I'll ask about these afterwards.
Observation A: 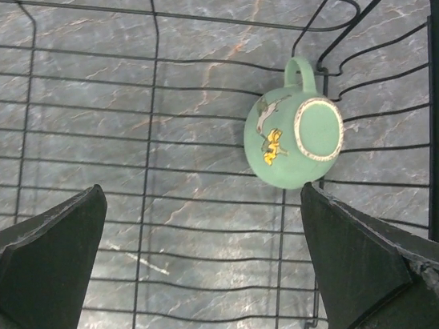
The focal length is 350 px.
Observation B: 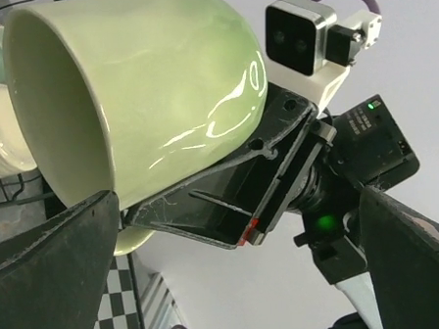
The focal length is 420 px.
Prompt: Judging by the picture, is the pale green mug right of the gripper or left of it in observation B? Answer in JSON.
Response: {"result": "left"}

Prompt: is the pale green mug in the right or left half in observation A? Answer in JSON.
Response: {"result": "right"}

